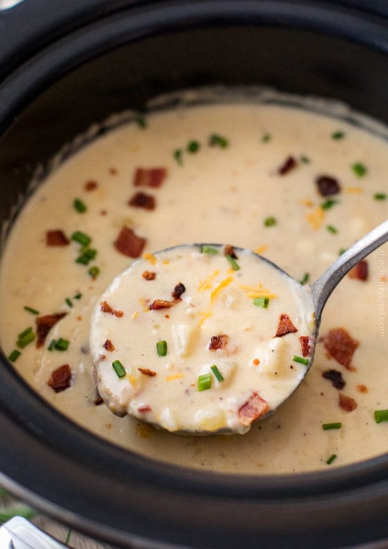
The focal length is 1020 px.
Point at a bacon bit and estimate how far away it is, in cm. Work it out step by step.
Pixel: (340, 345)
Endpoints: (331, 329), (350, 369)
Size in the image = sqrt((350 - 331)^2 + (369 - 329)^2) = 44 px
Physical size ≈ 1.8 cm
Distance from the camera = focal length * physical size / size in the image = 1020 * 1.8 / 44 = 41.7 cm
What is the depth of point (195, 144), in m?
0.49
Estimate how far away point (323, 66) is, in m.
0.48
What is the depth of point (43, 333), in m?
0.42
